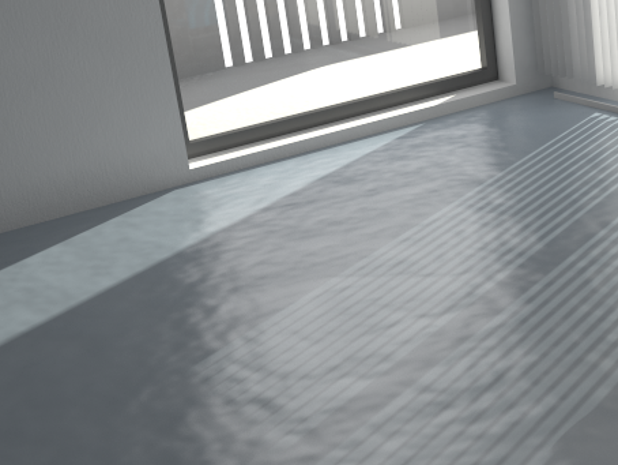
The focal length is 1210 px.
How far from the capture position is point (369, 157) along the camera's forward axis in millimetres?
9143

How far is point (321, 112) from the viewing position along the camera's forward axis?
32.2 feet

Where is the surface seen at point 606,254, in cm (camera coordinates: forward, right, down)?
(662, 165, 12)

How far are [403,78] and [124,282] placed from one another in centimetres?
373

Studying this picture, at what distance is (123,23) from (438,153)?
247cm

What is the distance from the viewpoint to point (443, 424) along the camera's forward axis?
16.8 feet

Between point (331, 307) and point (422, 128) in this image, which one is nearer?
point (331, 307)

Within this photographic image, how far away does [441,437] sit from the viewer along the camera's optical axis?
198 inches

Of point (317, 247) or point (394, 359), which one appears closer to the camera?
point (394, 359)

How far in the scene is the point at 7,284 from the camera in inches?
301

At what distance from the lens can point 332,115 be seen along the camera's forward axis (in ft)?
32.3

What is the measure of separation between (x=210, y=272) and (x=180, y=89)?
96.8 inches

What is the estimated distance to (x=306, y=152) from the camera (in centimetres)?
954

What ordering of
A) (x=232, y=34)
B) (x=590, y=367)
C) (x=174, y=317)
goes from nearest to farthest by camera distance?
(x=590, y=367) < (x=174, y=317) < (x=232, y=34)

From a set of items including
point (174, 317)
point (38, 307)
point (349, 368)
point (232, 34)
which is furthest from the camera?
point (232, 34)

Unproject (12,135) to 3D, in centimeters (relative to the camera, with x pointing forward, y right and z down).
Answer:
(855, -204, -67)

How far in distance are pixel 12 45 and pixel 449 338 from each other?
409 centimetres

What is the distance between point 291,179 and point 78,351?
2.82m

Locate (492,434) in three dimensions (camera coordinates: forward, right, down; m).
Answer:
(4.98, 0.76, 0.83)

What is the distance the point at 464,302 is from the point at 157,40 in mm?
3618

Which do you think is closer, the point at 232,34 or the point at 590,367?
the point at 590,367

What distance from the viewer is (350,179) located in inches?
342

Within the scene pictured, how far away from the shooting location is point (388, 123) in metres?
9.81
